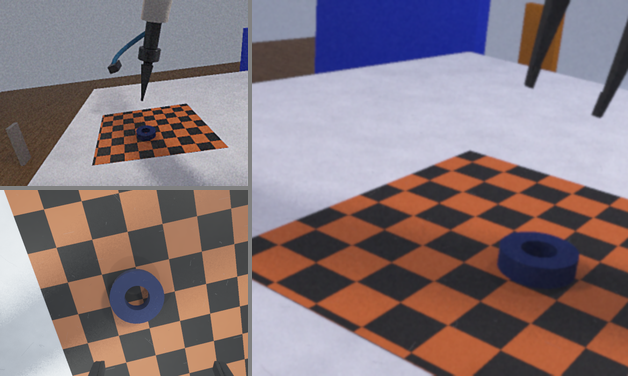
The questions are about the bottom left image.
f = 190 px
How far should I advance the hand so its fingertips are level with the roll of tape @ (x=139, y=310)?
Roughly 122 millimetres.

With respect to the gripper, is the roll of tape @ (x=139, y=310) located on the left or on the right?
Left.

